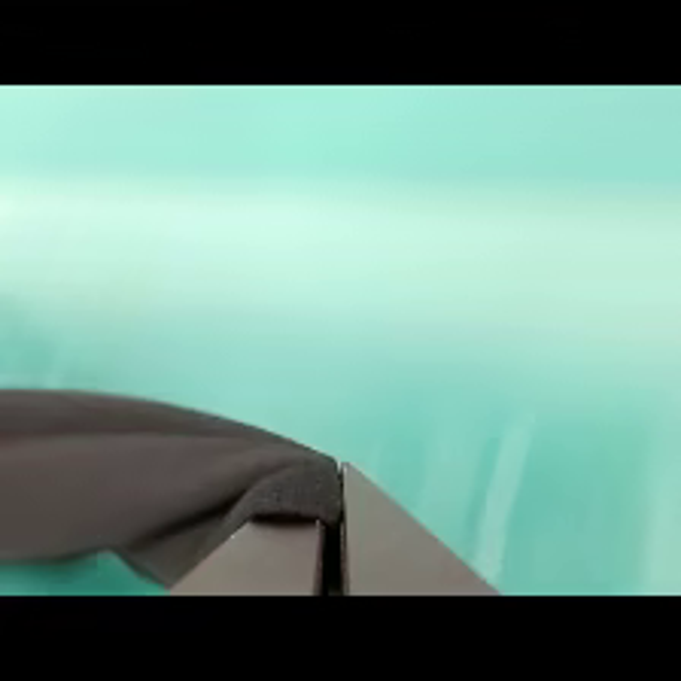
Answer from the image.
quick q: the spot at pixel (250, 563) farther from cam than the spot at pixel (390, 509)? Yes or no?
No.

Is the camera more than 8 cm away from the spot at pixel (451, 570)? Yes or no?
Yes.

Let me know the depth of the spot at pixel (287, 566). Tell me briefly.
11.1 cm from the camera.

What distance is the spot at pixel (390, 566) from the camera at? Tell me briefly.
Roughly 10.9 cm.

So how far away from us is the spot at pixel (250, 560) in this picture? Tell me briefly.
About 11.3 cm.

